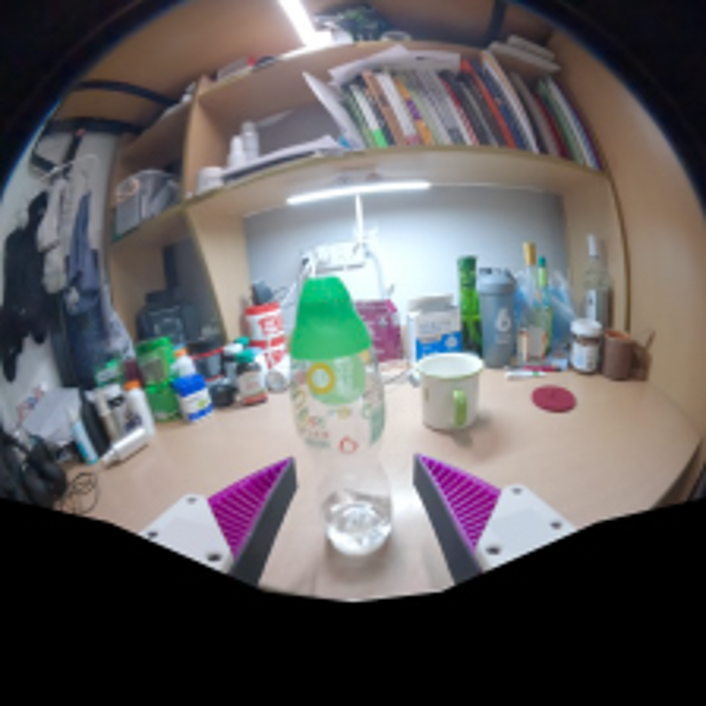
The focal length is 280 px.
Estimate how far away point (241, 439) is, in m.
0.411
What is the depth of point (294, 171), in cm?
42.6
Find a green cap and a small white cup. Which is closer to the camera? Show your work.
Green cap: at (329, 326), depth ≈ 16.1 cm
Small white cup: at (449, 379), depth ≈ 34.6 cm
Comparison: 16.1 < 34.6
Closer to the camera: green cap
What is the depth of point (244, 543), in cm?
7.1
